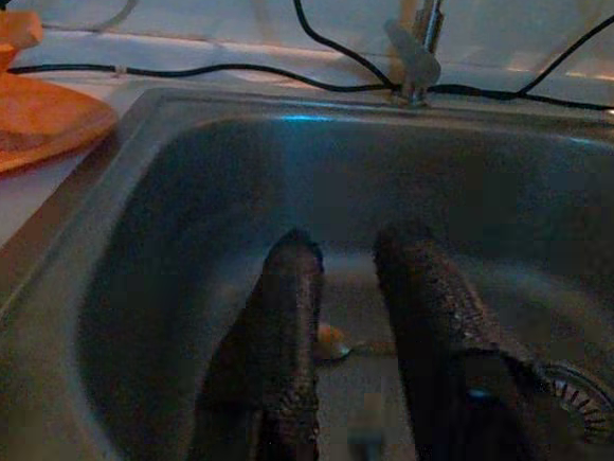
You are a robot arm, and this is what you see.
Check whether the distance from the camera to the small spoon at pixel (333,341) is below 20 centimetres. No.
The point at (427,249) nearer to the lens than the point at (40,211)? Yes.
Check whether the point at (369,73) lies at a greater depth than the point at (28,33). Yes.
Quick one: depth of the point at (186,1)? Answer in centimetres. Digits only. 41.7
